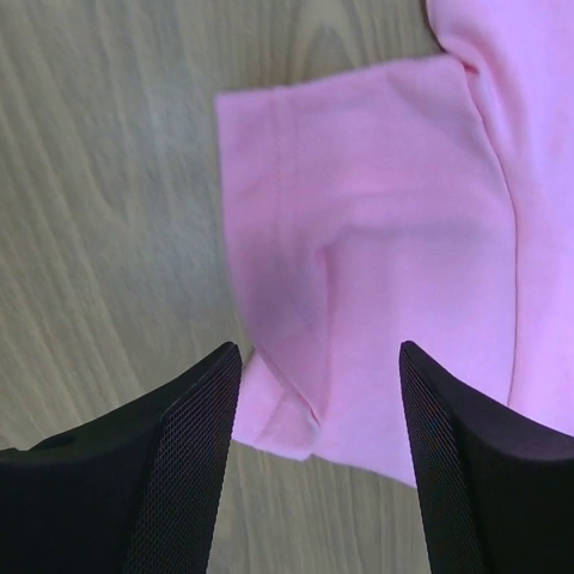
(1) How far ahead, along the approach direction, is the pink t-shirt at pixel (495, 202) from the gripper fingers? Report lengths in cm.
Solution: Around 5.1 cm forward.
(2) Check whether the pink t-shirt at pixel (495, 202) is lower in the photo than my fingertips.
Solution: No.
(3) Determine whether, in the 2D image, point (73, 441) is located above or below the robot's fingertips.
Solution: In the 2D image, point (73, 441) is below the robot's fingertips.
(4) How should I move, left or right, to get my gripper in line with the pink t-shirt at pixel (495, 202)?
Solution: Right for the pink t-shirt at pixel (495, 202).
